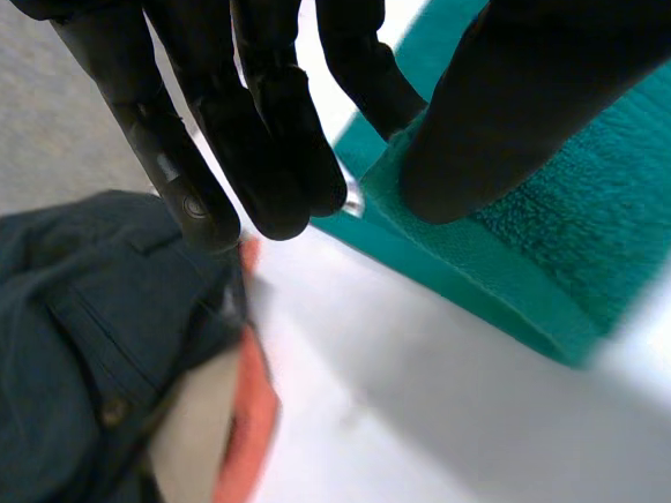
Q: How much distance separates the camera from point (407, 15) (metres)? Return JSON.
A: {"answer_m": 0.424}
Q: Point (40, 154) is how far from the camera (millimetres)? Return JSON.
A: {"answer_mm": 610}
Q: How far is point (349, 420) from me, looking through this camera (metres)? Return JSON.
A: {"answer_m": 0.254}
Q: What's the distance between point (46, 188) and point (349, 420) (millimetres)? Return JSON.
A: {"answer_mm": 586}
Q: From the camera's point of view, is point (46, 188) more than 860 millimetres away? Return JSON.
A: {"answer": false}
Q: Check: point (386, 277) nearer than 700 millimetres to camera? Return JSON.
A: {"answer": true}
